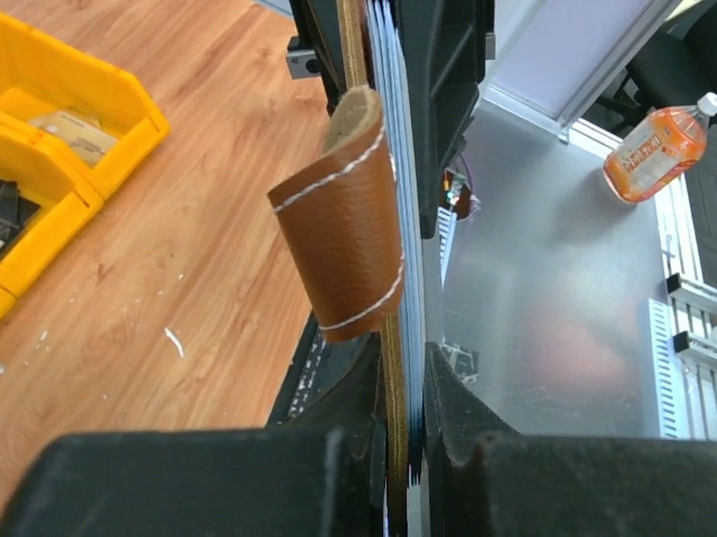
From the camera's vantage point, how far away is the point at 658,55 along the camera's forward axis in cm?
206.9

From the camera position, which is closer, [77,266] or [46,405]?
[46,405]

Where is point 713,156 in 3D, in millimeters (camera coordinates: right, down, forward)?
(2179, -696, 2740)

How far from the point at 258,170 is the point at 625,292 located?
0.56 meters

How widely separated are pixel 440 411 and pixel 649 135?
2.697 ft

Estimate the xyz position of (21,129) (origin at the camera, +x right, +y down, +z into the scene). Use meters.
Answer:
(-0.298, -0.124, 0.463)

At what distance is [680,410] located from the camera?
619 millimetres

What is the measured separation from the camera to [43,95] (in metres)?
0.58

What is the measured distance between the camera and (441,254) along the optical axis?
2.067 feet

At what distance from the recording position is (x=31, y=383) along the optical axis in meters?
0.44

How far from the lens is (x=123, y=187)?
55.2 centimetres

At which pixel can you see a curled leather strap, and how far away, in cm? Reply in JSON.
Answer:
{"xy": [345, 224], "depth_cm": 7.1}

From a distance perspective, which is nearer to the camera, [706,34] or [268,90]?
[268,90]

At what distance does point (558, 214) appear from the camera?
74.4 cm

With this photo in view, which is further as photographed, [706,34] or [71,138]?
[706,34]

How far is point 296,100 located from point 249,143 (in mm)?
112

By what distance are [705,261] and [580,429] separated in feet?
7.22

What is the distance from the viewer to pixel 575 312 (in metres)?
0.65

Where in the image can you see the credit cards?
(415, 257)
